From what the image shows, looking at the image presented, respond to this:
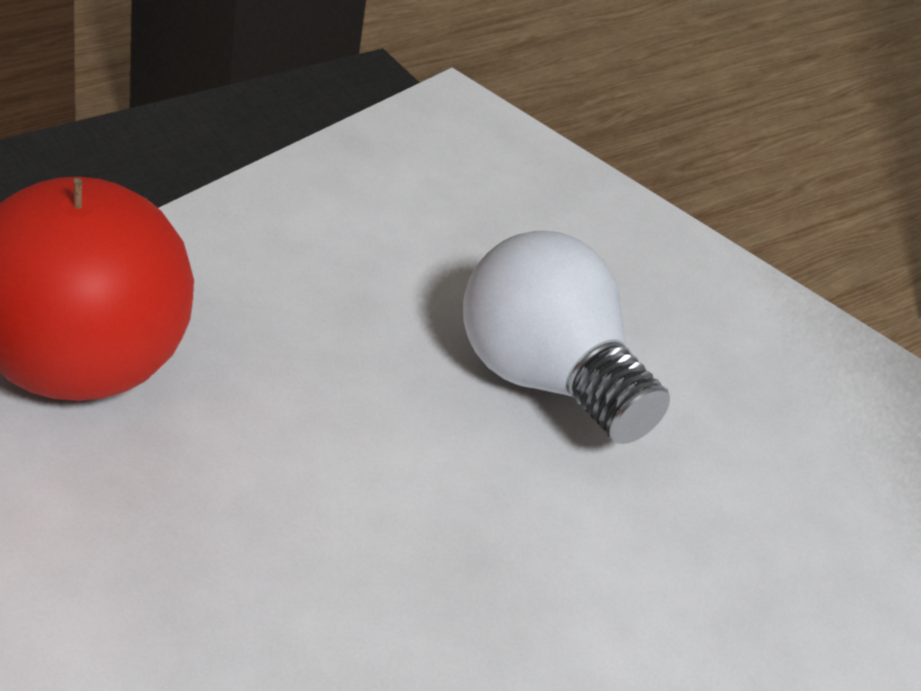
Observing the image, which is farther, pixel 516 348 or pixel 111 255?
pixel 516 348

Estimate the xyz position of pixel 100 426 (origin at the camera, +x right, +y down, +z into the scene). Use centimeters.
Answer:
(-12.0, 2.7, 50.9)

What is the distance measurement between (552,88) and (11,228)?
2031 millimetres

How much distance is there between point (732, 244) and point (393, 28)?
194.2 centimetres

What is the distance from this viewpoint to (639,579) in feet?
1.631

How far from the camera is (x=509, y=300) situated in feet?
1.708

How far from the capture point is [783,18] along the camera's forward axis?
2.749 m

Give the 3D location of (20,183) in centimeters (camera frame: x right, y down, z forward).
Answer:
(-17.3, -6.3, 59.8)

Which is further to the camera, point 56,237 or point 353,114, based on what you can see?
point 353,114

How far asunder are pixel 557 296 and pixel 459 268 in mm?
90

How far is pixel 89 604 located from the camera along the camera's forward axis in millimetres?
456

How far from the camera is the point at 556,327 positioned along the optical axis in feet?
1.697

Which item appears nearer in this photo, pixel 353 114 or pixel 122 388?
pixel 122 388

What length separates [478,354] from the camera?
1.782 feet

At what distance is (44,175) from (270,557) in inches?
8.31

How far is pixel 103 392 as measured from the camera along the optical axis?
1.622 ft

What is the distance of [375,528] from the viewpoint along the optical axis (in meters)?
0.495
